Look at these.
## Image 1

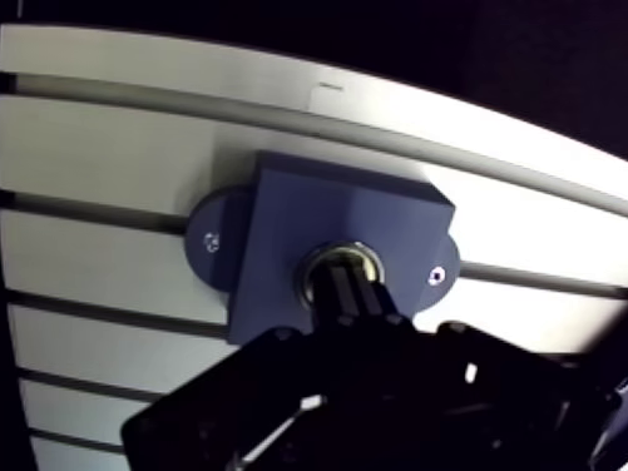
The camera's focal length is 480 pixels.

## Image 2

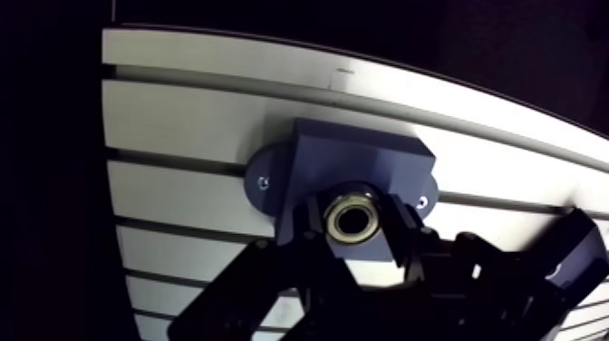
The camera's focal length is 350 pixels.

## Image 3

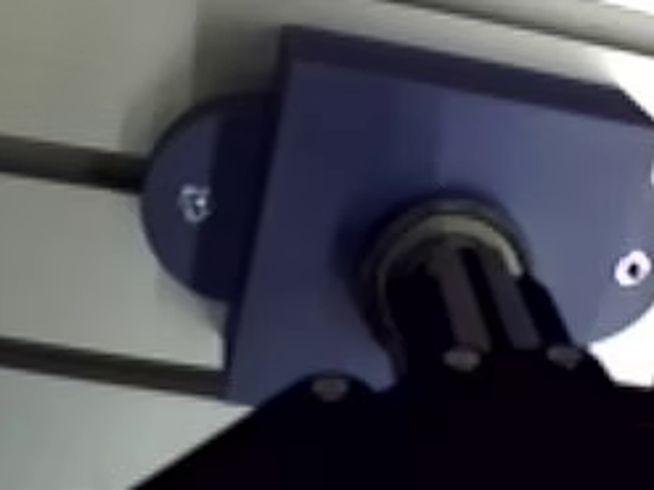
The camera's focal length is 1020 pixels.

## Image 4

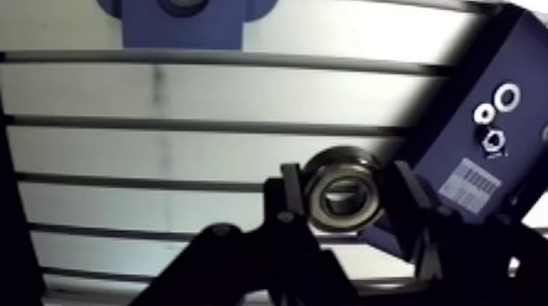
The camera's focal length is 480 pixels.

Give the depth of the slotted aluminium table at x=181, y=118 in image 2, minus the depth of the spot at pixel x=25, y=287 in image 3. -4.1 cm
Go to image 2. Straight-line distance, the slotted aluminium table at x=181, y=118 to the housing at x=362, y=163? 9.9 cm
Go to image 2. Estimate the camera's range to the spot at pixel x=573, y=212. 23.2 cm
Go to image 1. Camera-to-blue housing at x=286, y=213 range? 16.8 cm
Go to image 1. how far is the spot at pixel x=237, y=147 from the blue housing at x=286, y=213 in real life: 3.5 cm
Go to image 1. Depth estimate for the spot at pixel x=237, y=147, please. 18.0 cm
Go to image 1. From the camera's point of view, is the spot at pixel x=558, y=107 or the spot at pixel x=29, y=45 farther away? the spot at pixel x=558, y=107
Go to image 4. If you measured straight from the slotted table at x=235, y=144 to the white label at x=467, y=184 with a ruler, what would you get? 19.1 cm
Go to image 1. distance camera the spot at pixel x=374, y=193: 17.0 cm
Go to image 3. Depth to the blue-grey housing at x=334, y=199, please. 19.1 cm
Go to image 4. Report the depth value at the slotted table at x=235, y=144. 34.3 cm
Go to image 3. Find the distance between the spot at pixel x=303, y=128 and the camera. 18.3 cm
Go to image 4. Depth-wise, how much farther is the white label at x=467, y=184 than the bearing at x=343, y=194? 18.5 cm
